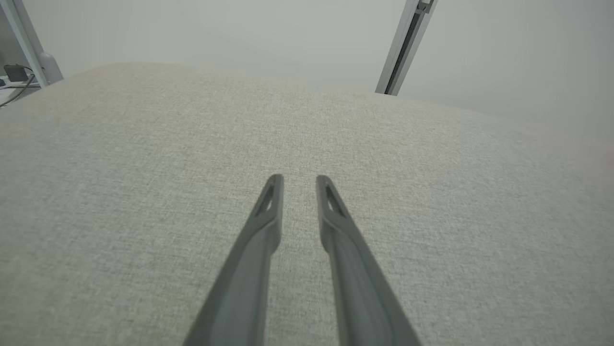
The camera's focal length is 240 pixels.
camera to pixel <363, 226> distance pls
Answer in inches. 6.7 inches.
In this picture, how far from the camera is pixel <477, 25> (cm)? 58.1 centimetres.
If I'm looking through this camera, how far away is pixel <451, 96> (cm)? 70.0 centimetres.
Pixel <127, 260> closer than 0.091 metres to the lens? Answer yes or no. No.
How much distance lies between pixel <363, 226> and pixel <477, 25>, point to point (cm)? 69.5 centimetres.
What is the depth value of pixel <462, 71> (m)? 0.654 metres.
